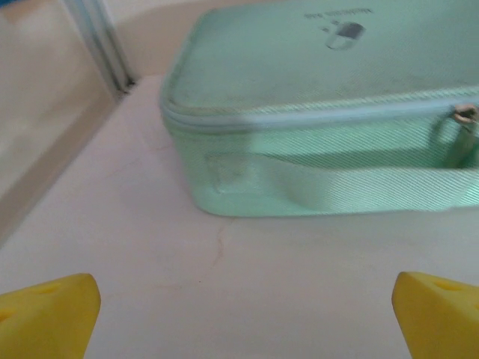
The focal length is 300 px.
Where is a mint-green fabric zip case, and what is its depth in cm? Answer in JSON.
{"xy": [304, 108], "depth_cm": 14.6}
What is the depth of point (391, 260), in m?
0.174
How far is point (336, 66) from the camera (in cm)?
17.6
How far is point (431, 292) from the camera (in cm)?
7.6
